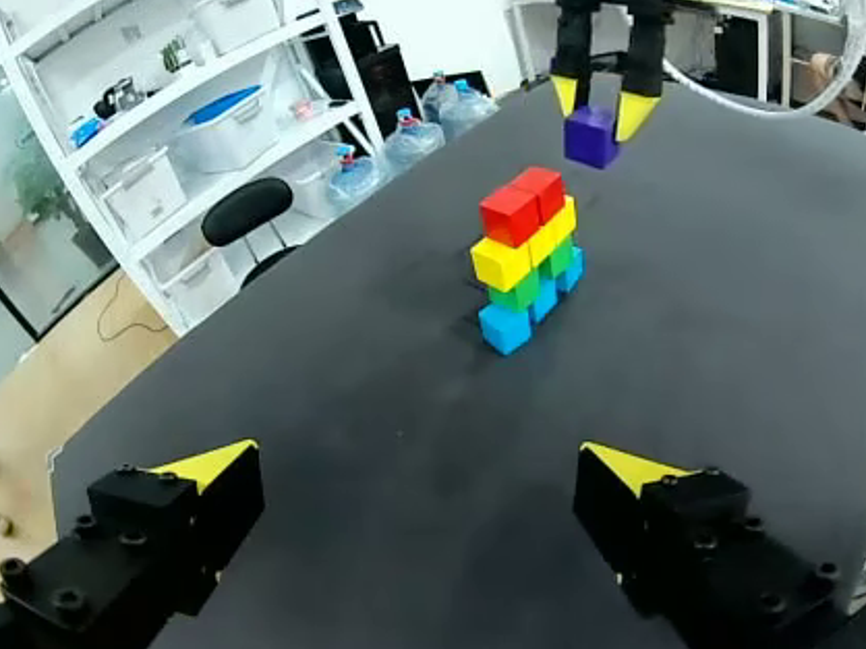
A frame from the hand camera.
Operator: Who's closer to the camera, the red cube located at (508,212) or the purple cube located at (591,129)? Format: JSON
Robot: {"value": "purple cube"}
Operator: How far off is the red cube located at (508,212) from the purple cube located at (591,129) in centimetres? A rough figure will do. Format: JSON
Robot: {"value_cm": 8}
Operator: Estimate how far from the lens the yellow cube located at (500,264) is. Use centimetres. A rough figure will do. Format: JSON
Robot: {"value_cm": 30}
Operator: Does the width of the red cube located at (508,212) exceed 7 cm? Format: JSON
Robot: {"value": false}
